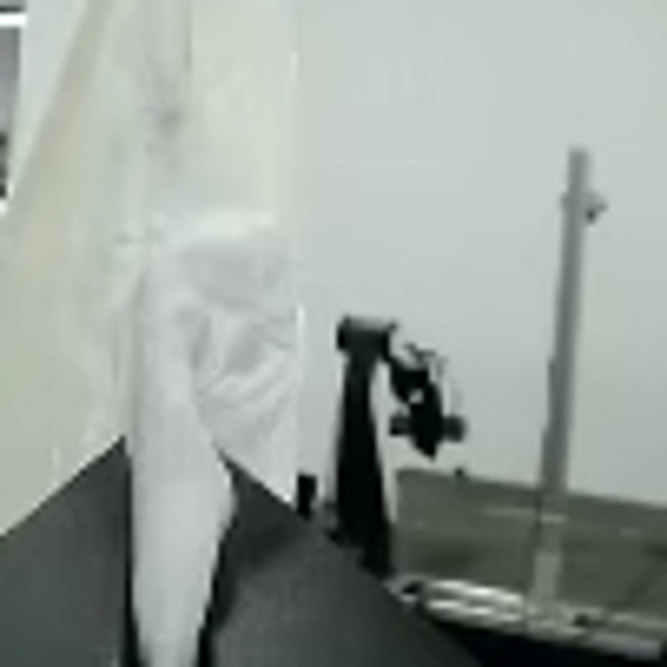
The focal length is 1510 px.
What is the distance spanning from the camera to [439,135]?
3.62 meters

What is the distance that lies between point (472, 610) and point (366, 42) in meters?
1.54

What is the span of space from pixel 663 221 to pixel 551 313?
32.3 centimetres

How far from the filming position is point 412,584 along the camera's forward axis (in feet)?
9.16

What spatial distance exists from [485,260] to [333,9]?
2.328ft

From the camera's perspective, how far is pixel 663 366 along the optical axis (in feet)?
11.62

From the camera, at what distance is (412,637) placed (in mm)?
165

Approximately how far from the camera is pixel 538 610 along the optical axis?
2708 mm

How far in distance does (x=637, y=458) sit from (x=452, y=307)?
0.54 m

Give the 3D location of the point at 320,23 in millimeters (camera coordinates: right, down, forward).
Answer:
(-32, -754, 3677)

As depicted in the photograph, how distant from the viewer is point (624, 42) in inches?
139.33

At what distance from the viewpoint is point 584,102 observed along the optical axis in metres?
3.56

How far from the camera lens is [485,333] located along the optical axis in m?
3.61

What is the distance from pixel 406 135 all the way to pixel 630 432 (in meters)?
0.86

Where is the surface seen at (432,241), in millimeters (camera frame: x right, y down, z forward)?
(231, -219, 3629)

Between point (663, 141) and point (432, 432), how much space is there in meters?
0.84

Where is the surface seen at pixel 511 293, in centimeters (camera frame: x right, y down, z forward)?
(41.0, -9.3, 359.7)

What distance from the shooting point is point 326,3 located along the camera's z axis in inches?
144.66
